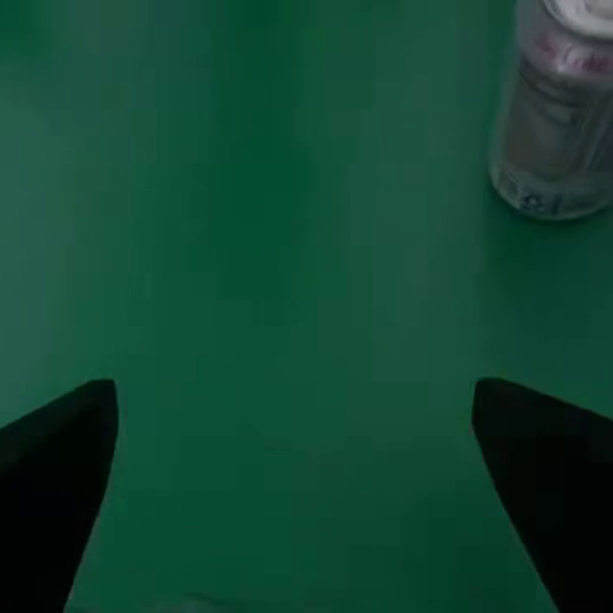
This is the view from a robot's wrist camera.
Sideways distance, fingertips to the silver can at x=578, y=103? Right 0.114 m
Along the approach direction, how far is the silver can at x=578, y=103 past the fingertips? 0.120 m
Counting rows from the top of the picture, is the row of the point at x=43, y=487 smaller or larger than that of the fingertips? Larger
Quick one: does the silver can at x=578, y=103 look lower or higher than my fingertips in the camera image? Higher
